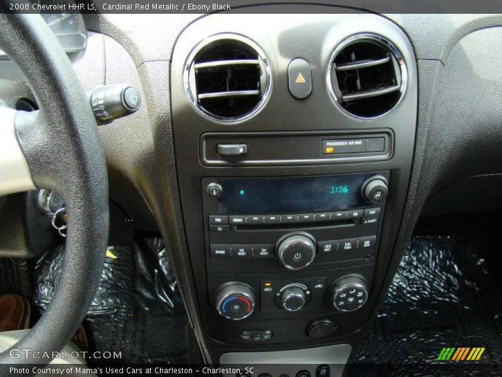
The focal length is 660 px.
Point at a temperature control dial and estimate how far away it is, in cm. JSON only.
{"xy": [235, 301], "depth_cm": 81.9}
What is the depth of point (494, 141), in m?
0.83
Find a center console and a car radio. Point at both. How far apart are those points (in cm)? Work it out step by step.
Center console: pixel (291, 171), depth ≈ 74.3 cm
Car radio: pixel (292, 220), depth ≈ 77.3 cm
Difference across the image ≈ 5.7 cm
Depth difference = 77.3 − 74.3 = 3.0 cm
Total distance = √(difference across the image² + depth difference²) = √(5.7² + 3.0²) = 6.4 cm
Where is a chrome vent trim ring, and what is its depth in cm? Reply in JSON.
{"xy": [216, 63], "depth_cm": 70.6}
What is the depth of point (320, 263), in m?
0.82
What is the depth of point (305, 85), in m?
0.72
